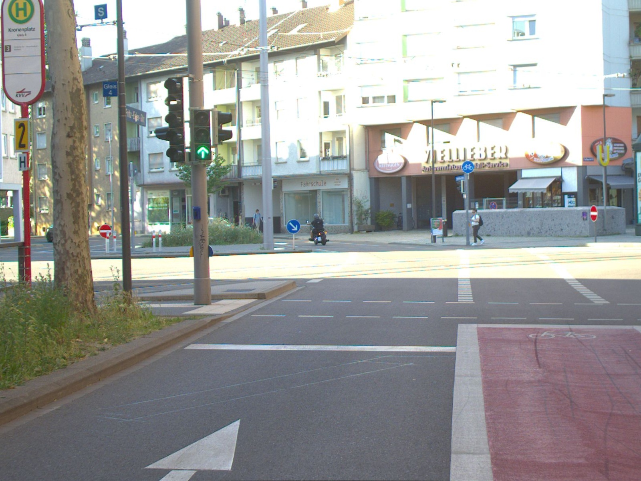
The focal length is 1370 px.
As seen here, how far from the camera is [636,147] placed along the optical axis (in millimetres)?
78265

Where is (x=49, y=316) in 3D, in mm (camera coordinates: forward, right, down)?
(13766, -2720, 757)

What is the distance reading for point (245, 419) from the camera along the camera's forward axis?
396 inches

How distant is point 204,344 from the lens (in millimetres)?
15458

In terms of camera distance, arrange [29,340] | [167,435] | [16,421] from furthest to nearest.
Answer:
[29,340] → [16,421] → [167,435]

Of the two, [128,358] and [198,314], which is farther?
[198,314]

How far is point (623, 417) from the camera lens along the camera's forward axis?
33.6 ft

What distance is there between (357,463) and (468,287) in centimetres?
1872

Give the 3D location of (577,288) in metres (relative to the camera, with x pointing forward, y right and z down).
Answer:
(26.57, 4.98, 0.93)

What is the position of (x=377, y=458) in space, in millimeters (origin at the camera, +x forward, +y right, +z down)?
(8552, 357, 1350)

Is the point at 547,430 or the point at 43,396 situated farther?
the point at 43,396

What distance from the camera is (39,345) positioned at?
12.4 meters

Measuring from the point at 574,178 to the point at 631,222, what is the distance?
30.9 feet

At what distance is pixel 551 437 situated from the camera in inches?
364

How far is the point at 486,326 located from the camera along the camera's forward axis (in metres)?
17.9

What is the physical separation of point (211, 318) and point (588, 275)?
14.4m

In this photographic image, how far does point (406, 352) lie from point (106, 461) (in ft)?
22.1

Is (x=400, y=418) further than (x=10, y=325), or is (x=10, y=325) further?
(x=10, y=325)

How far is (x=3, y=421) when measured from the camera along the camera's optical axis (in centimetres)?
968

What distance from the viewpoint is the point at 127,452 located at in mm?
8721

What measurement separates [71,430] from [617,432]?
151 inches

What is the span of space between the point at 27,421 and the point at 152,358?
4.20 m

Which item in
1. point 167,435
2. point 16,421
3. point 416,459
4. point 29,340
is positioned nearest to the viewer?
point 416,459
